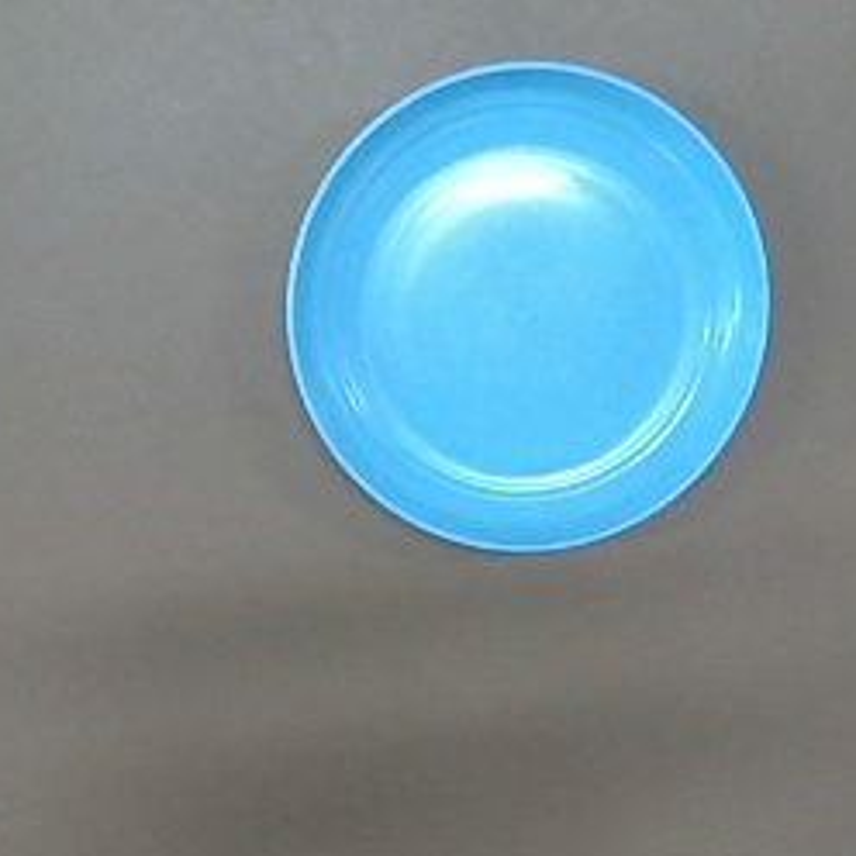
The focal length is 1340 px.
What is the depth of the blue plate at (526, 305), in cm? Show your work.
Actual span ≈ 19.7 cm
Edges: (528, 63), (528, 550)
Span in the image = 550 − 63 = 487 px
Depth = focal length × actual span ÷ span in the image = 1340 × 19.7 ÷ 487 = 54.2 cm
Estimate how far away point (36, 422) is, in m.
0.575
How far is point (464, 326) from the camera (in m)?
0.563
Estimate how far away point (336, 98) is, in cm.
54.8
